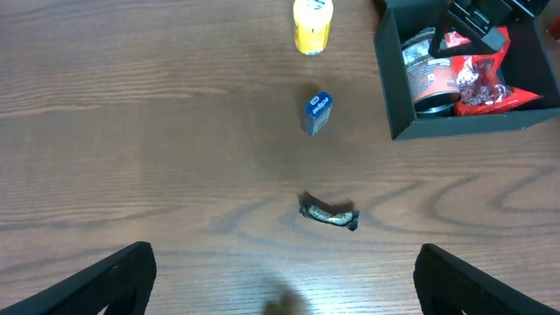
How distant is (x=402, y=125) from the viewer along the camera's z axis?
15.90 inches

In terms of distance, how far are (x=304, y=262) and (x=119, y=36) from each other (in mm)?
506

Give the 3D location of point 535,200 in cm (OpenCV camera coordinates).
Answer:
(36.4, 6.2, 40.4)

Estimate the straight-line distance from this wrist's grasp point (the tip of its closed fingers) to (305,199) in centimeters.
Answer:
32.9

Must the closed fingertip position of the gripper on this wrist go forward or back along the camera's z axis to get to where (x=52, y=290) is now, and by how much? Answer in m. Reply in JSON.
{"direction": "back", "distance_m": 0.032}

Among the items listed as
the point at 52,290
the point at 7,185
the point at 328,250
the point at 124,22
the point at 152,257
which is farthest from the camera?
the point at 124,22

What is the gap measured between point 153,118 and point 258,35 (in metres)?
0.229

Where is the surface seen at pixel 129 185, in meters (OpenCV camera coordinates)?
(-0.236, 0.044, 0.438)

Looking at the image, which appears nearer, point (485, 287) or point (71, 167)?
point (485, 287)

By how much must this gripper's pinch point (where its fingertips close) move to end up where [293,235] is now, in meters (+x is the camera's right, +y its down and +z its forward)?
(0.018, 0.078, 0.313)

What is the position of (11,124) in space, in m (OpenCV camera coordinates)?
(-0.457, -0.056, 0.476)

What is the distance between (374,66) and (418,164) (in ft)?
0.583

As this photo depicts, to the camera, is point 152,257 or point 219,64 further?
point 219,64

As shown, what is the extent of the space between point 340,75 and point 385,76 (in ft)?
0.231

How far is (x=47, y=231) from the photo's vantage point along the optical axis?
1.398 feet

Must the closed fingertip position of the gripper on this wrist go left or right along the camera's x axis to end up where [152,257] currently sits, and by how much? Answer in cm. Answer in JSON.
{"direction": "left", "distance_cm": 4.3}

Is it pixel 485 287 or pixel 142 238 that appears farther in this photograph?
pixel 142 238

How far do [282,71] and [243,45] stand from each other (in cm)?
8.5

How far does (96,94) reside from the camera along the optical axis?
0.483 meters

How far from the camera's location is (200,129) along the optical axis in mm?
457

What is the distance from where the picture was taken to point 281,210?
0.418 m

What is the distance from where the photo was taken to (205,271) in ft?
1.316

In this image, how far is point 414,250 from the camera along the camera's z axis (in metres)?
0.395

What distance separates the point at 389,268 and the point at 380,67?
0.312 m

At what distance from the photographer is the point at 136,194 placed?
17.09 inches

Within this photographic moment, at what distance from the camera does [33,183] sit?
447 mm

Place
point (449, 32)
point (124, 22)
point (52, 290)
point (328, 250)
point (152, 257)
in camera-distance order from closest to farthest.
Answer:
point (52, 290)
point (152, 257)
point (449, 32)
point (328, 250)
point (124, 22)
